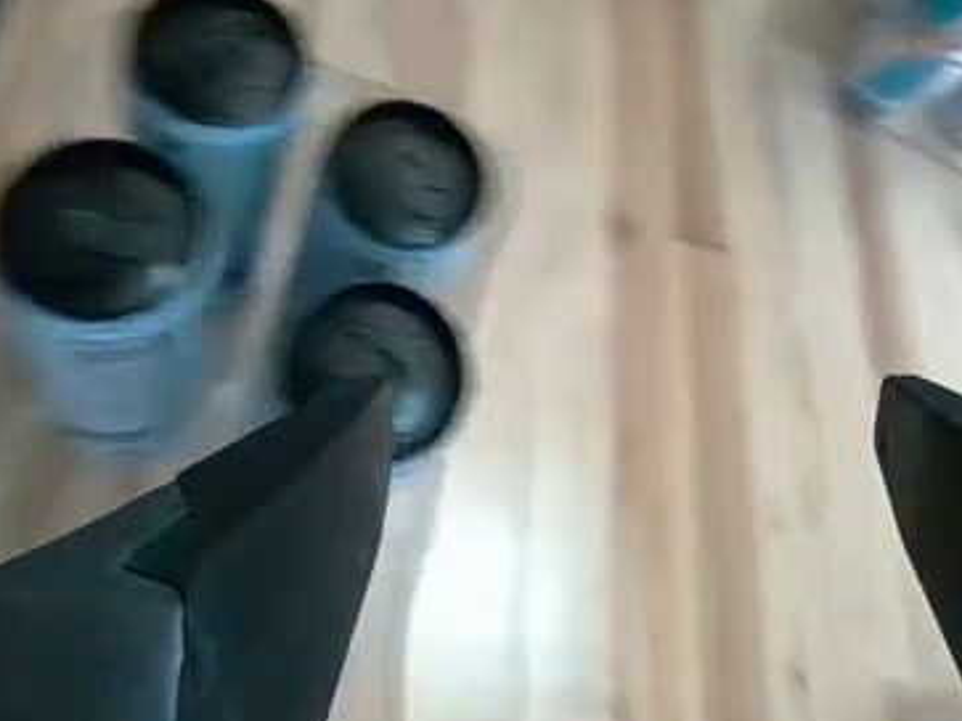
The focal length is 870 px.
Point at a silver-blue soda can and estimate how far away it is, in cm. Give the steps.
Location: (401, 200)
Endpoints: (317, 196), (474, 242)
Size in the image = sqrt((474 - 317)^2 + (242 - 196)^2) = 164 px
Actual size: about 4.9 cm
Distance from the camera = focal length * actual size / size in the image = 870 * 4.9 / 164 = 26.0 cm
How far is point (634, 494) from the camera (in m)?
0.428
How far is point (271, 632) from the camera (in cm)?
7.3
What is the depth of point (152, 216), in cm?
23.4
